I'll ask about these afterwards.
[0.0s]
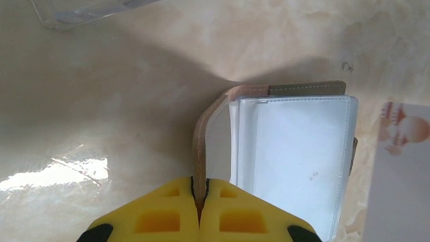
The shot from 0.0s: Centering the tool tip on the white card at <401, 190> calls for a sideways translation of 0.10 m to the right.
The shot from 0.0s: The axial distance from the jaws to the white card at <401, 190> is 0.03 m.
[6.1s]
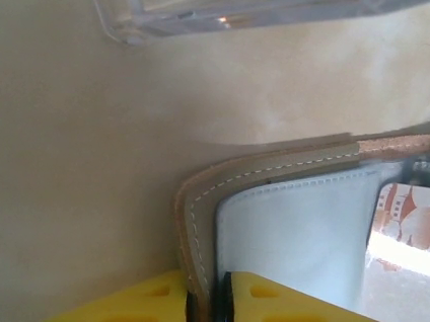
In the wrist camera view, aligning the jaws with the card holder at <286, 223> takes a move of 0.02 m to the right and 0.01 m up.
